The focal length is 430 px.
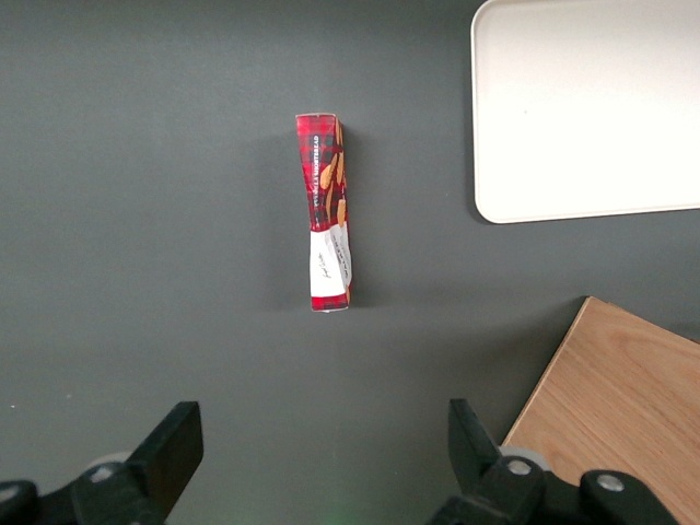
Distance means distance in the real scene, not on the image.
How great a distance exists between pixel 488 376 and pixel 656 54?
454 mm

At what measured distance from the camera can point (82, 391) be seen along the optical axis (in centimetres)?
60.2

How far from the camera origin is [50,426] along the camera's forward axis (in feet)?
2.015

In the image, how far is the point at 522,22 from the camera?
0.500 m

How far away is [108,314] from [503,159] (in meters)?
0.563

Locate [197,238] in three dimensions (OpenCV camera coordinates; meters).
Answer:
(-0.204, -0.038, 0.556)

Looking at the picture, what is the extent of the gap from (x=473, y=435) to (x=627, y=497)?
38 mm

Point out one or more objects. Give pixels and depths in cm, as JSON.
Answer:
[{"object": "cookie box", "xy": [326, 213], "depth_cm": 45.1}, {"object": "tray", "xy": [591, 108], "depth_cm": 52.0}]

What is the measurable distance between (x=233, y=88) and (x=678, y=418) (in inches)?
22.91

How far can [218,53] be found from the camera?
0.509 m

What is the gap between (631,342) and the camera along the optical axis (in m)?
0.465

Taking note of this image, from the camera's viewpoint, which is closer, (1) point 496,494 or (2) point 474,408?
(1) point 496,494

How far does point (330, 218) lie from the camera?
476 millimetres

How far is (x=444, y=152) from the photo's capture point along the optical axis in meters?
0.532

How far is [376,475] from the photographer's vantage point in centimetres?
63.0

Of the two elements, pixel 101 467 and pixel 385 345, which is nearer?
pixel 101 467

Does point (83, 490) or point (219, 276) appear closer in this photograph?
point (83, 490)

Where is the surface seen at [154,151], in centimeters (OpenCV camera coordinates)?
(-25.0, -14.7, 53.3)
